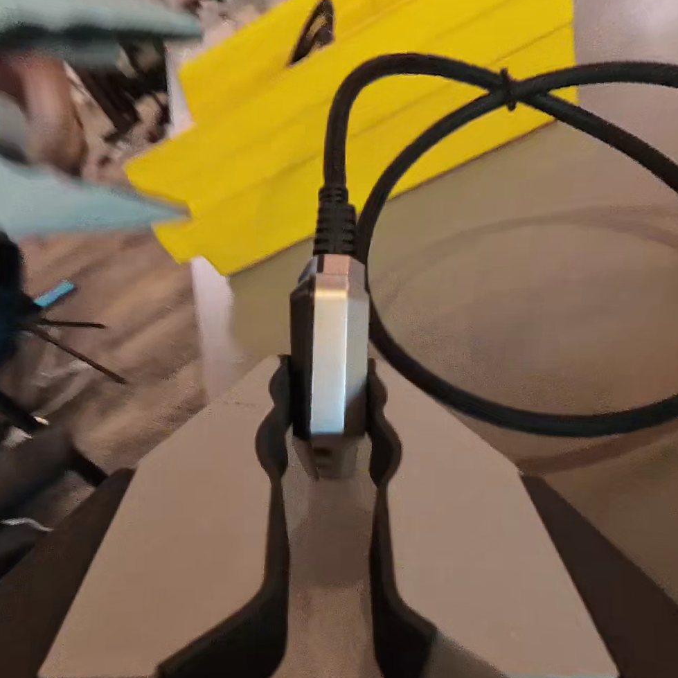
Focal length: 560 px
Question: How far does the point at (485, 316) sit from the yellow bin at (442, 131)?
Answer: 8.5 cm

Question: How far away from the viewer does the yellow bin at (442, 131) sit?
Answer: 25.2 cm

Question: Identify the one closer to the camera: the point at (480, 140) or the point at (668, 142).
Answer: the point at (668, 142)

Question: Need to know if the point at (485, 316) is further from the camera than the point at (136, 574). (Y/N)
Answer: Y

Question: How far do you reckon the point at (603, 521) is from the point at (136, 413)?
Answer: 185.3 cm

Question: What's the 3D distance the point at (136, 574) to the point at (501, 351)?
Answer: 21.0 cm

